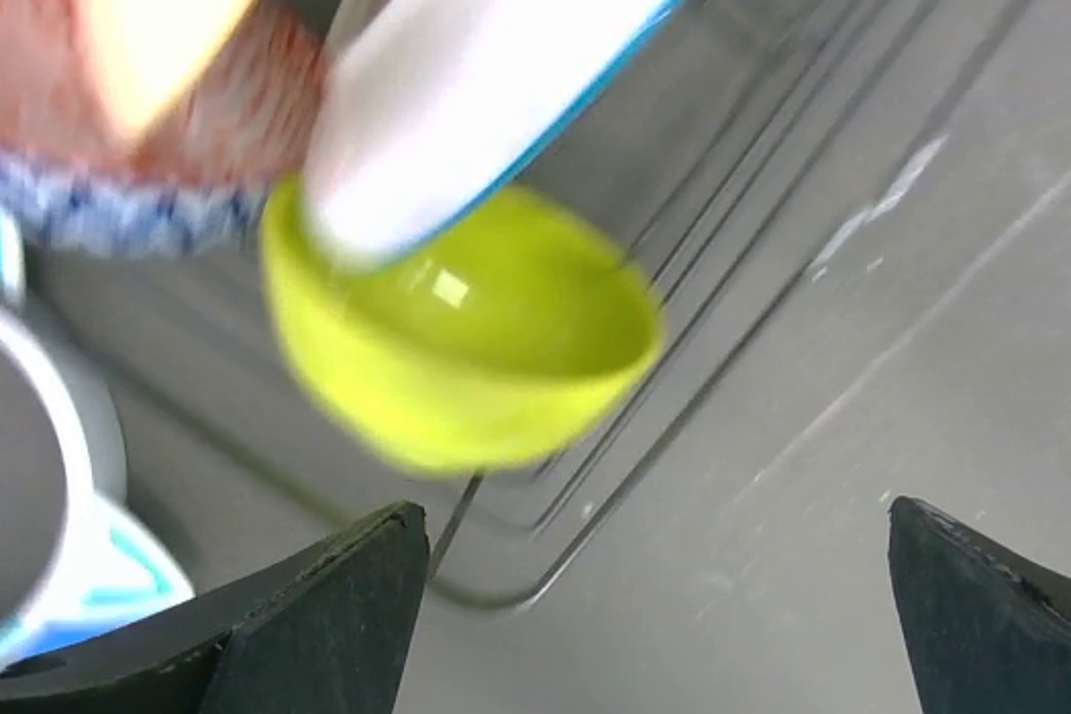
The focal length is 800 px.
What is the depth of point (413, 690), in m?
0.341
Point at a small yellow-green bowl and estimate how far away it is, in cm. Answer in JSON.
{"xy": [545, 339], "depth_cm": 23.8}
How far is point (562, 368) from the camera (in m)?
0.229
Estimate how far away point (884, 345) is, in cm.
30.8
